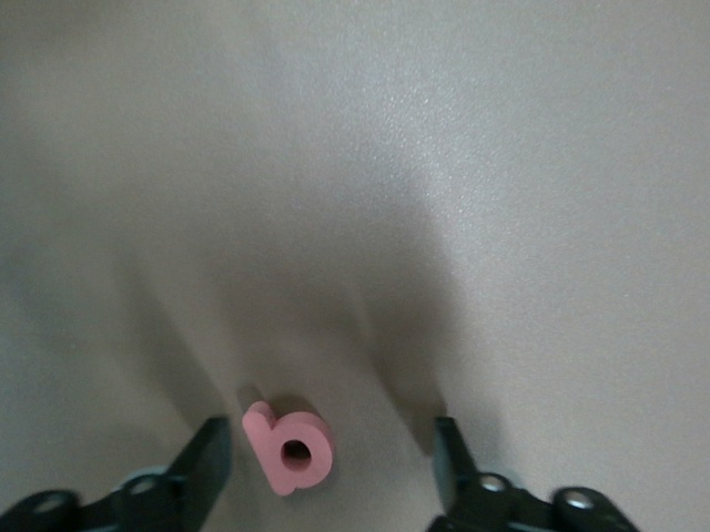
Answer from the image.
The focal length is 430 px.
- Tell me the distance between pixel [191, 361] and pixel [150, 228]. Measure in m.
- 0.047 meters
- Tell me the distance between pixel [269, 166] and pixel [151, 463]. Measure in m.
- 0.114 meters
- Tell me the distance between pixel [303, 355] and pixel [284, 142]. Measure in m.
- 0.071 meters
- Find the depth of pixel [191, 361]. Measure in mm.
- 149 millimeters
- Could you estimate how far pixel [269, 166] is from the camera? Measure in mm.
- 140 millimeters
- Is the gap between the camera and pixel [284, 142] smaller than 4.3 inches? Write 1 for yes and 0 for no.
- 0
